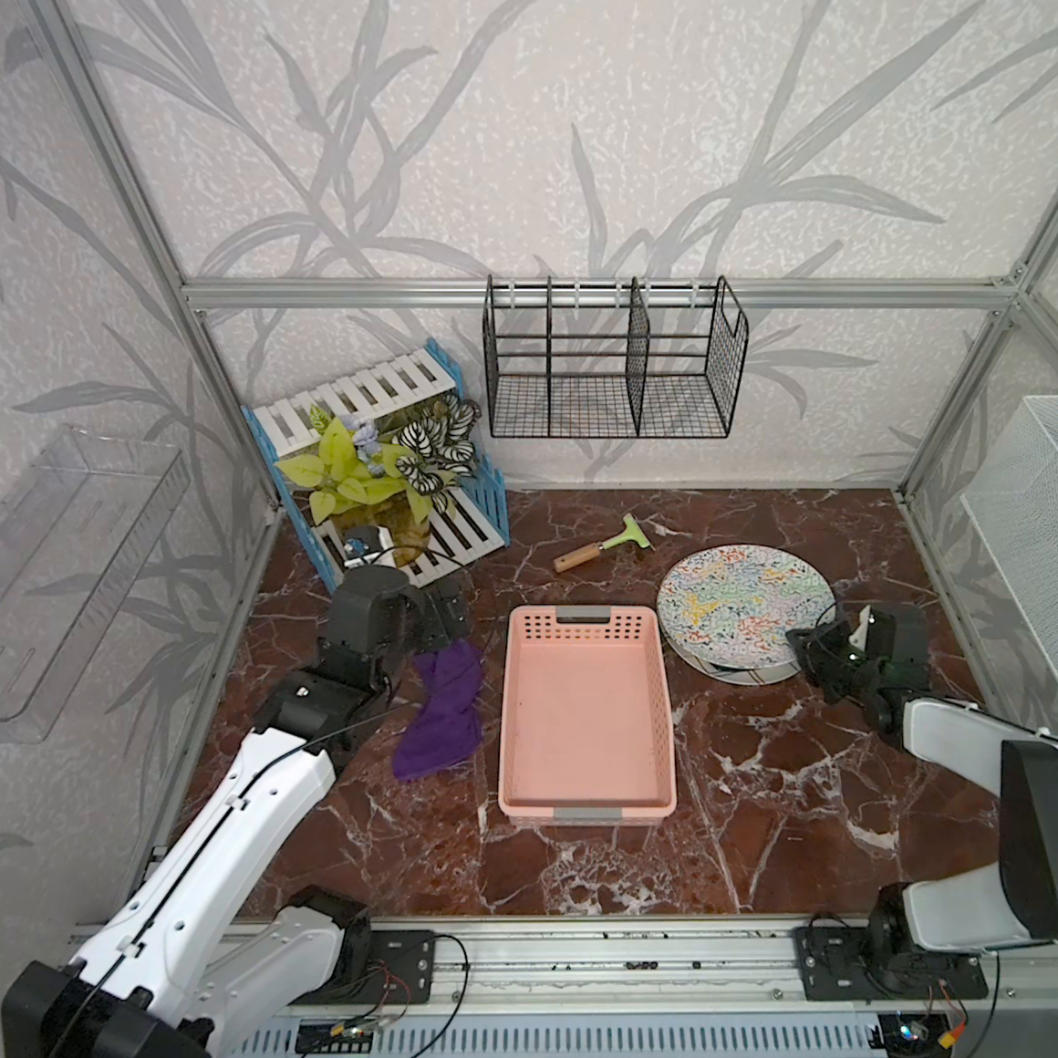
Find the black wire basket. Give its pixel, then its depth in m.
(561, 359), 1.062 m
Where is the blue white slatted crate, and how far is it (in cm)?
(276, 425), 92.6 cm
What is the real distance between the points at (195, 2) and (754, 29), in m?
0.609
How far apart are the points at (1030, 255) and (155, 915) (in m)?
1.199
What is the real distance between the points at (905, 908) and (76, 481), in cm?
100.9
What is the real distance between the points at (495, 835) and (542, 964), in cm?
15.1
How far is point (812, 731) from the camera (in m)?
0.936
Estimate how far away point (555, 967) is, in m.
0.763
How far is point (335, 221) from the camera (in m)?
0.903
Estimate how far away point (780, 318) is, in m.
1.028
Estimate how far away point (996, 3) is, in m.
0.731
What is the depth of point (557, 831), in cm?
84.7
